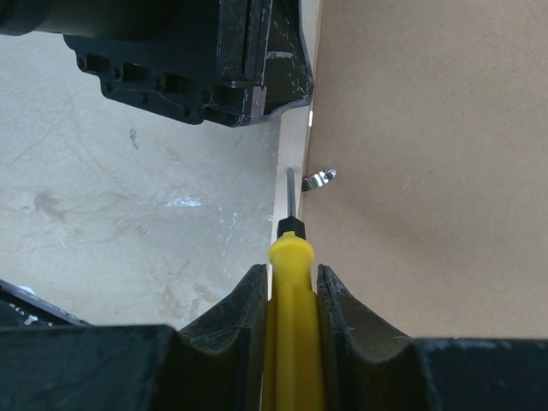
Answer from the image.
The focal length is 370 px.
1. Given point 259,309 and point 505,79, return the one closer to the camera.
point 259,309
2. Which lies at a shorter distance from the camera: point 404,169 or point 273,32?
point 273,32
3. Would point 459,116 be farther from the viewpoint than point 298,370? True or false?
True
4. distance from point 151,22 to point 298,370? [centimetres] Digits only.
10.3
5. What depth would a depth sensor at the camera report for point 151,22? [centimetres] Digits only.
10.4
